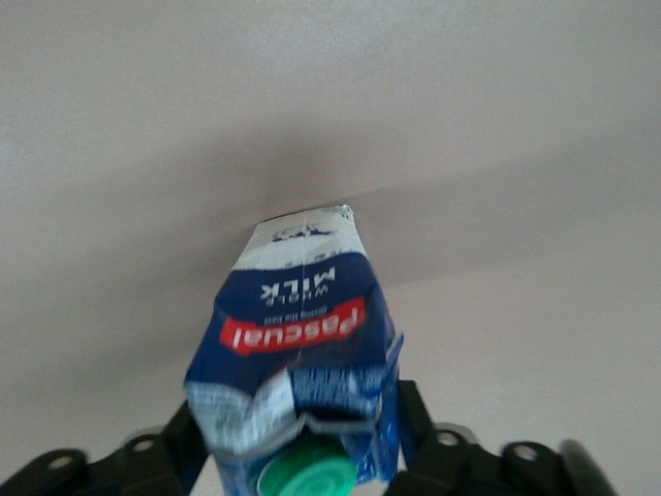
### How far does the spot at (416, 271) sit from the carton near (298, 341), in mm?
Approximately 187 mm.

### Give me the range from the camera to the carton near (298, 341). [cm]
Approximately 15.2 cm.

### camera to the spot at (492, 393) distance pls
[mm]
Approximately 375 mm.

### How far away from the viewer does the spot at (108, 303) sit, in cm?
Approximately 31.8 cm.

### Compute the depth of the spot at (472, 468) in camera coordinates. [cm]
Approximately 10.3 cm.

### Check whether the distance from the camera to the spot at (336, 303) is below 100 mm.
No.

